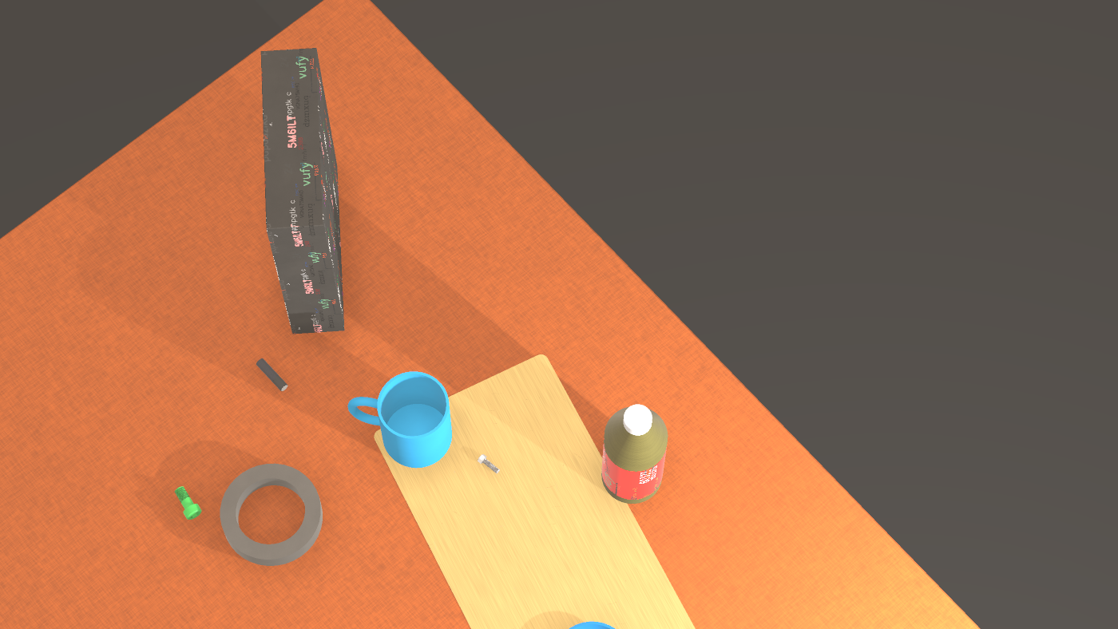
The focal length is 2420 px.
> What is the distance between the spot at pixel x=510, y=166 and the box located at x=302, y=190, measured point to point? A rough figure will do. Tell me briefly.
40 cm or so.
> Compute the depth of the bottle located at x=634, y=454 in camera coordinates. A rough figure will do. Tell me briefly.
Estimated at 256 cm.
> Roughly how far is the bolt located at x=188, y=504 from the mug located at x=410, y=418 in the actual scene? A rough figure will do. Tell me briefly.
Roughly 26 cm in a straight line.
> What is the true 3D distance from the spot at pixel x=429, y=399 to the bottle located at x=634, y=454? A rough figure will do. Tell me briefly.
Just about 27 cm.
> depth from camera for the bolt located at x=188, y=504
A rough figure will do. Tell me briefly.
The camera is 267 cm from the bolt located at x=188, y=504.
